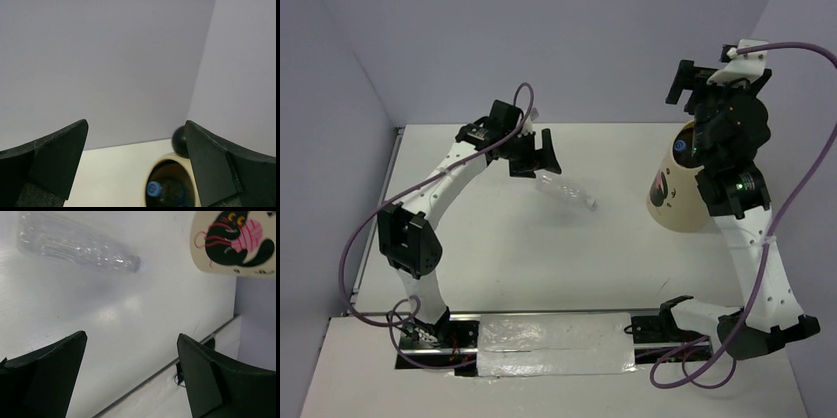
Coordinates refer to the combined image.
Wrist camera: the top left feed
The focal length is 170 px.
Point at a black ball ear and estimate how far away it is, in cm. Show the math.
Pixel: (179, 140)
Edges: (177, 129), (181, 156)
Size in pixels = √((181 − 177)² + (156 − 129)²) = 27 px
Physical size ≈ 6.0 cm
Depth = focal length × physical size / size in pixels = 170 × 6.0 / 27 = 37.8 cm
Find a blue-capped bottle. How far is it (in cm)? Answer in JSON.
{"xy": [153, 189], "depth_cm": 38.7}
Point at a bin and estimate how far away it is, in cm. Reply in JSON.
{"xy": [156, 172], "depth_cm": 41.6}
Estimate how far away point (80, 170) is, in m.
0.669
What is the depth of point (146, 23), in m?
0.491
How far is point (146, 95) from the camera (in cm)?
64.0
